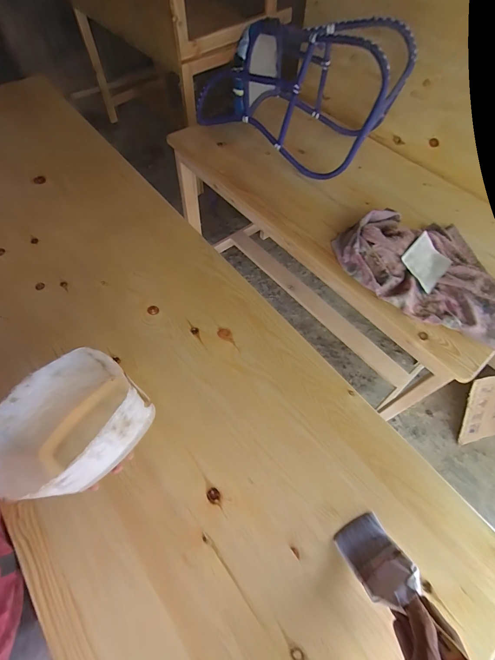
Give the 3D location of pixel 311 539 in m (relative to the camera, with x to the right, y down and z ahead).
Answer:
(0.099, 0.327, 0.486)

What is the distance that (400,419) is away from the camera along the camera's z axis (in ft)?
4.658

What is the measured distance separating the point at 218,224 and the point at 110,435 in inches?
72.57

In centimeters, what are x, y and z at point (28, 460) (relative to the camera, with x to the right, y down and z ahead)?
(-24.5, 14.6, 34.9)

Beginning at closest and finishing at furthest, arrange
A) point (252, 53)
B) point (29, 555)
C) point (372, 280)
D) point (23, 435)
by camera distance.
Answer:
point (23, 435) < point (29, 555) < point (372, 280) < point (252, 53)

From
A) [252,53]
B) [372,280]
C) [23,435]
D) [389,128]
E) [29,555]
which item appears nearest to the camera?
[23,435]

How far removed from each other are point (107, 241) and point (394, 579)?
0.877 m

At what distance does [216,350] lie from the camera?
0.650 metres

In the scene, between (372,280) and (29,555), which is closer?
(29,555)

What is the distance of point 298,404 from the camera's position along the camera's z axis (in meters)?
0.606

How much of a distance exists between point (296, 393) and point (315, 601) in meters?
0.313

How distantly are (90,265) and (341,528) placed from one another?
74.1 cm

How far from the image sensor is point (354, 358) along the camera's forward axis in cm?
153.2

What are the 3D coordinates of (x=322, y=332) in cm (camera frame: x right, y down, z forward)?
(38.7, 1.5, 161.2)

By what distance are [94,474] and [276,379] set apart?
1.207 feet

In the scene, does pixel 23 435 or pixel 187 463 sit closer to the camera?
pixel 23 435

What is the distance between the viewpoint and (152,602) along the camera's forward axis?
44.6 centimetres

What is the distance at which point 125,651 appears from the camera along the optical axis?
41.7 centimetres

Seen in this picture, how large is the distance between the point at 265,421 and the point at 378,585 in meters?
0.278

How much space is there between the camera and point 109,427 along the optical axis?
307 millimetres

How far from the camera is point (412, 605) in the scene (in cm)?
39.0

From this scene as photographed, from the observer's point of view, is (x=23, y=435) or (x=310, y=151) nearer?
(x=23, y=435)

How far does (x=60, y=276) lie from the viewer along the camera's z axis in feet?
2.377
